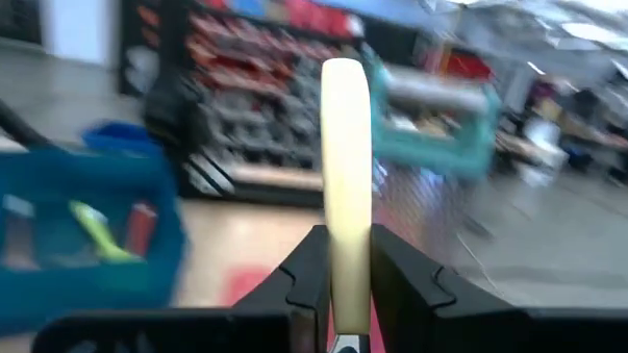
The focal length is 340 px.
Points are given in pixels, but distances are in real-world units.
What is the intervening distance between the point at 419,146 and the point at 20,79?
4.224 meters

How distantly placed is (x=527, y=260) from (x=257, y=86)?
7.070 feet

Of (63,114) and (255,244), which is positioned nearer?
(255,244)

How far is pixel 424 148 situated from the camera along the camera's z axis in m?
0.274

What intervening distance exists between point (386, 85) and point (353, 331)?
221mm

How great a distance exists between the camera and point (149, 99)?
1.460 feet

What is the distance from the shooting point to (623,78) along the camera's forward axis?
3.427 m

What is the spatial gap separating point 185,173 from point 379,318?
1.527 feet

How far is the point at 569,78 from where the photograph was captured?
3.373m

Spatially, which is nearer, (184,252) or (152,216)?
(184,252)

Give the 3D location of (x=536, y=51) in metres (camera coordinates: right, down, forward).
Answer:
(2.215, -1.242, 3.294)

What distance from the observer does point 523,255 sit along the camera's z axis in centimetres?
236.2

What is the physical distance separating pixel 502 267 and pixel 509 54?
88.69 inches

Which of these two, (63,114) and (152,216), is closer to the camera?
(152,216)

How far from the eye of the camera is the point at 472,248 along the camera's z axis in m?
2.326

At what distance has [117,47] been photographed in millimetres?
3114

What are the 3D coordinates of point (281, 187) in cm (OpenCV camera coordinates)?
(-5.5, 2.0, 57.5)

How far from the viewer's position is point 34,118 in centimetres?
267.1

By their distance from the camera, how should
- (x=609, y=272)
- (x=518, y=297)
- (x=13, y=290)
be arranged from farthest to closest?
(x=609, y=272) → (x=518, y=297) → (x=13, y=290)

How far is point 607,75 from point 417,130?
4.352 meters

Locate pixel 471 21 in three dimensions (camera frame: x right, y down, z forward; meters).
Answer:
(1.525, -1.505, 3.223)

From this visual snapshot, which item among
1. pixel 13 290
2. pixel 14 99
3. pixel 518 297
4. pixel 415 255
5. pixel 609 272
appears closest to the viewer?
pixel 415 255

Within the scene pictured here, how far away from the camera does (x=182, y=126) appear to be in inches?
18.25
